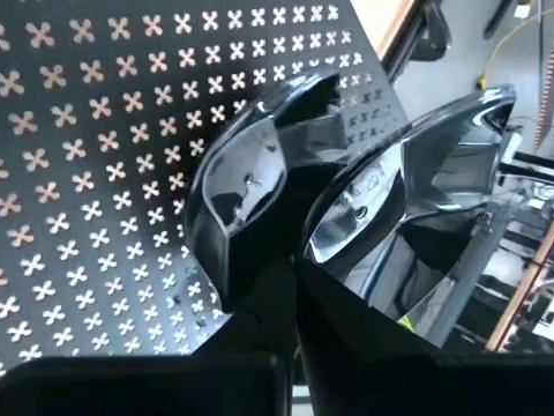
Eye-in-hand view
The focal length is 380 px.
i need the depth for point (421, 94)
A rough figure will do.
93 in.
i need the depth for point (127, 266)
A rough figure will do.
6 in.
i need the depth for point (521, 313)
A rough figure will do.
110 in.
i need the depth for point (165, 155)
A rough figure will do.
6 in.
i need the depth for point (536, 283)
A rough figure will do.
110 in.
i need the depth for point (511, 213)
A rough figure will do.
113 in.
